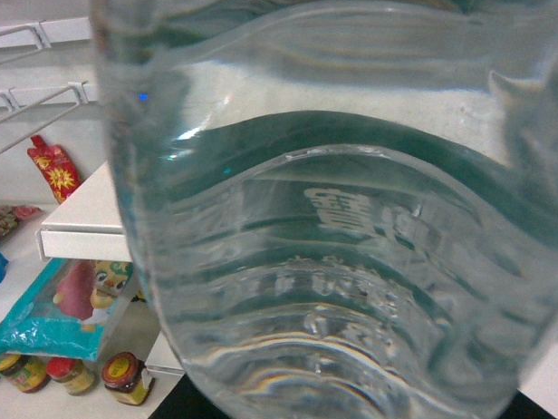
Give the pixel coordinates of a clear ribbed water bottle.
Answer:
[332, 218]

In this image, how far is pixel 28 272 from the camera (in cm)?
67.7

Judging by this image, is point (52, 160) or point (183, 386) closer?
point (183, 386)

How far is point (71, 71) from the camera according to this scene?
0.629 m

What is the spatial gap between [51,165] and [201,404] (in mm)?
842

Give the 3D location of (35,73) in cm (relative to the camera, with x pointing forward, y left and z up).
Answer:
(64.1, 42.5, 23.9)

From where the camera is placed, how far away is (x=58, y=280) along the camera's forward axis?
1.944ft

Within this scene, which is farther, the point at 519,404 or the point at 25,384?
the point at 25,384

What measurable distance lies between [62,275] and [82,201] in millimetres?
277

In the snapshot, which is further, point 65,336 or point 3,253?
point 3,253

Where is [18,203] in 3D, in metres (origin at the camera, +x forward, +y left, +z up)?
(0.875, 0.626, 0.014)

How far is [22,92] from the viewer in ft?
2.118

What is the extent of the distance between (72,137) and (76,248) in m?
0.455

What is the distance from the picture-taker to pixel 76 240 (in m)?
0.364

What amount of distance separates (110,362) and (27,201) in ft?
1.454

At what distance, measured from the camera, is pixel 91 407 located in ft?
2.446

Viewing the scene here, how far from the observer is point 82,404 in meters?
0.756

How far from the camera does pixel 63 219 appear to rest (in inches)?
14.84
